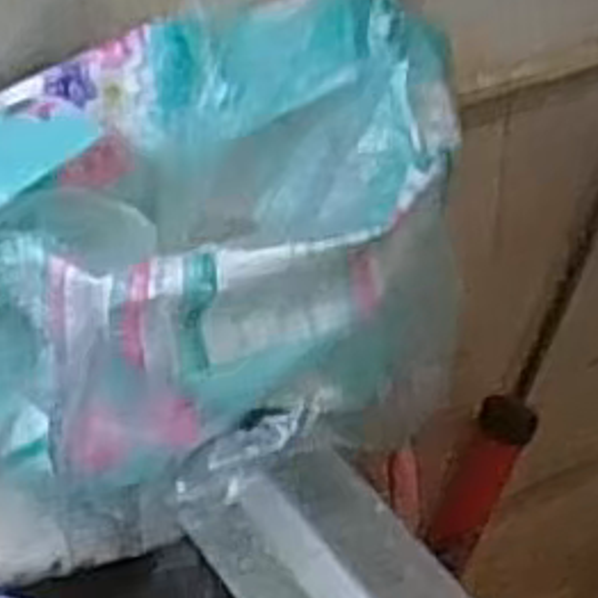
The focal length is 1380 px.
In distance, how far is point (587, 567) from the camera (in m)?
1.393

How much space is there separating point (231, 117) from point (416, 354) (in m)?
0.126

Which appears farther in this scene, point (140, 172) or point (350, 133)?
point (140, 172)

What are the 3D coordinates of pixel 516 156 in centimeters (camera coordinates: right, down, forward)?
(14.7, -9.5, 93.8)

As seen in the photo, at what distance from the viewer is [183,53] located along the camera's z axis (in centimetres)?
59.9

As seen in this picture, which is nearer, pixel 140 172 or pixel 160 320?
pixel 160 320

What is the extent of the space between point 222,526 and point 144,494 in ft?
0.119

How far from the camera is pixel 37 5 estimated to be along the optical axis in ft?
2.000

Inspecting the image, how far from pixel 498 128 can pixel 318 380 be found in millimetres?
411

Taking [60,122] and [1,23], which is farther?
[1,23]

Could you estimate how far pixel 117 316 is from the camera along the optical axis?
51.1 cm

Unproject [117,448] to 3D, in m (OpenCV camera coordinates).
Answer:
(-0.073, 0.060, 0.555)

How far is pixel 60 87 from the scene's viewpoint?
0.610 meters

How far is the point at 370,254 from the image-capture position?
1.828 ft

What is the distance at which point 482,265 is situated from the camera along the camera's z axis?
3.188ft

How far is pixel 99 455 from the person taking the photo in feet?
1.836

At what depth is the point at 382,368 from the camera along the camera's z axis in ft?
1.819

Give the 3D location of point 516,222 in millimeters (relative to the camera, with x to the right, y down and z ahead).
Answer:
(152, -53, 967)

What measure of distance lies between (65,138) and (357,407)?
0.156 meters

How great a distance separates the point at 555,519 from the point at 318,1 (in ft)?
3.083
